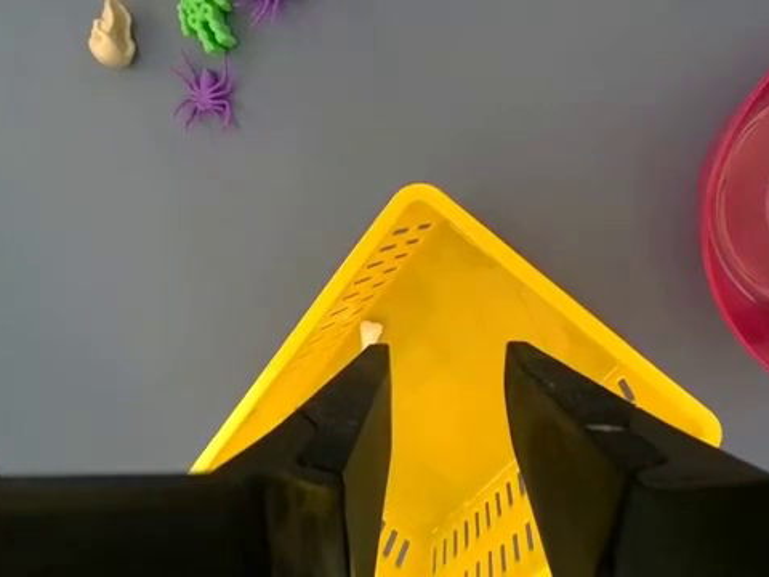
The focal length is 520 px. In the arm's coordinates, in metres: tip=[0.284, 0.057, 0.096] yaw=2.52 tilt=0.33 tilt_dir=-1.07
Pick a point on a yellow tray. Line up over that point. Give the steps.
Yellow tray: at (433, 279)
Going straight down, the gripper lands at: (499, 281)
Error right in the picture ~ -0.026 m
Error up in the picture ~ 0.000 m
Picture right, in the arm's axes = (cos(yaw), sin(yaw)) = (cos(2.52), sin(2.52)) = (-0.813, 0.582)
Picture up, in the arm's axes = (-sin(yaw), cos(yaw)) = (-0.582, -0.813)
Move = error right * picture right + error up * picture up = -0.026 * (-0.813, 0.582) + 0.000 * (-0.582, -0.813) = (0.021, -0.015) m
Goal = tip + move = (0.284, 0.057) + (0.021, -0.015) = (0.305, 0.042) m
Distance to move = sqrt(0.021**2 + (-0.015)**2) = 0.026 m
Already lined up (within 0.02 m)? 0.026 >= 0.02, so no
